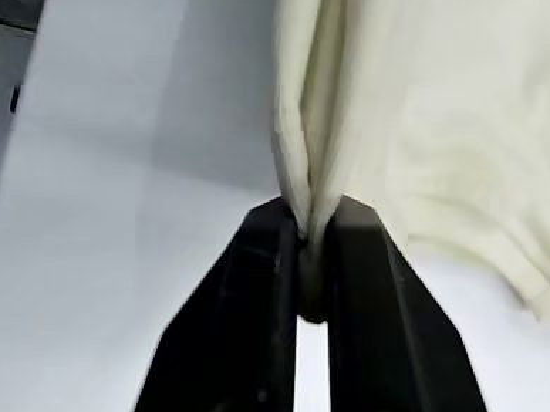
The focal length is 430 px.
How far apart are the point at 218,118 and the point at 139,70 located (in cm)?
3.0

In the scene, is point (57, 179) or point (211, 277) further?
point (57, 179)

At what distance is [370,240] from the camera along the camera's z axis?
0.239ft

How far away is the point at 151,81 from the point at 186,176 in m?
0.034

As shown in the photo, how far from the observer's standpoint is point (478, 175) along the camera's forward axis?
17.3cm

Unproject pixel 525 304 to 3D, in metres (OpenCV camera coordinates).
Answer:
(0.116, 0.046, 0.193)

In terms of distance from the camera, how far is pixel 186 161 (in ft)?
0.498

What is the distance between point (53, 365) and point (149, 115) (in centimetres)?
8.6

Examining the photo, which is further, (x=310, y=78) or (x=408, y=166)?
(x=408, y=166)

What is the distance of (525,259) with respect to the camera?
0.181 m

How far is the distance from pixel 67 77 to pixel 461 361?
140mm

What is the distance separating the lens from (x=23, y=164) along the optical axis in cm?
14.3

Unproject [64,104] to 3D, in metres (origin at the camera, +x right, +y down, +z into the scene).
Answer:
(-0.067, -0.033, 0.144)

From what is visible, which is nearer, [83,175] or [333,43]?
[333,43]

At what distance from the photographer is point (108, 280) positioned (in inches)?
5.93

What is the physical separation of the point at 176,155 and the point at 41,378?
82mm

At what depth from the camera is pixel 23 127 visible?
0.465ft

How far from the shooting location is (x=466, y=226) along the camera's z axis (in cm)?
17.4

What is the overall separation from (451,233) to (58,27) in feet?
0.526

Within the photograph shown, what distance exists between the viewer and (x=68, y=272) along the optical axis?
148 millimetres

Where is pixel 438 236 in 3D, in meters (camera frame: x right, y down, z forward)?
(0.067, 0.013, 0.172)
